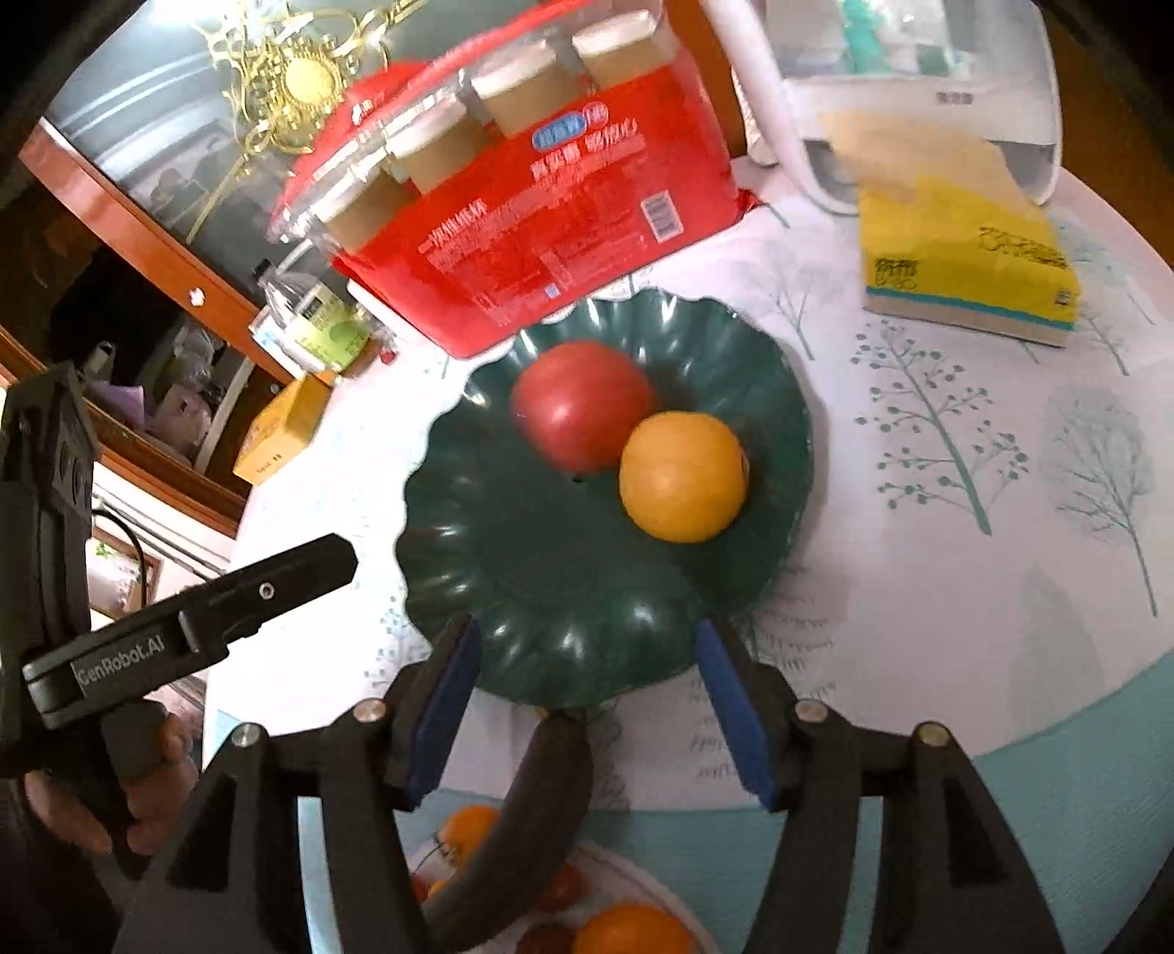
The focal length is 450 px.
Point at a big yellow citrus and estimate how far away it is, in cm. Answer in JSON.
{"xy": [682, 465], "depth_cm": 16.6}
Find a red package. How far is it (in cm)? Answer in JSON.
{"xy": [548, 210], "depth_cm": 24.9}
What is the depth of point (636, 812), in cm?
15.9
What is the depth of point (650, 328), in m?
0.253
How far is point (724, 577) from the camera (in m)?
0.174
